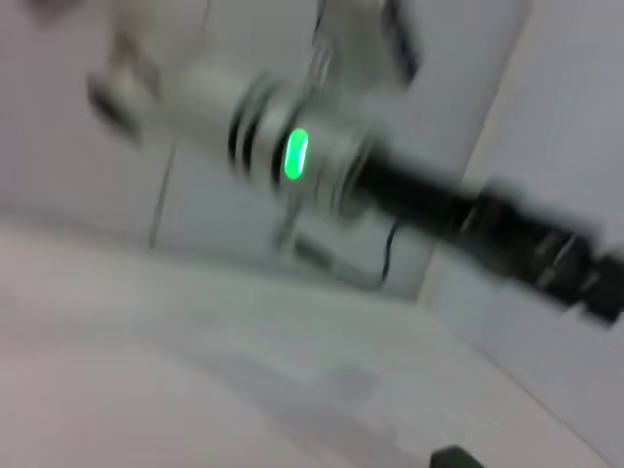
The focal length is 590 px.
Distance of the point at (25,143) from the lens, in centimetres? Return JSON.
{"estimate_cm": 67.0}
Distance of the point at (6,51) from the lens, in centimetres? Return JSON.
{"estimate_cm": 62.8}
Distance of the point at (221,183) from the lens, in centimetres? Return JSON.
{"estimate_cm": 78.6}
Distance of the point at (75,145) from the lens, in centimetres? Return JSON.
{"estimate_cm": 68.7}
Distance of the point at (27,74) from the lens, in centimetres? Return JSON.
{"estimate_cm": 64.4}
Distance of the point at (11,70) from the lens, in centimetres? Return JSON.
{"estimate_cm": 63.7}
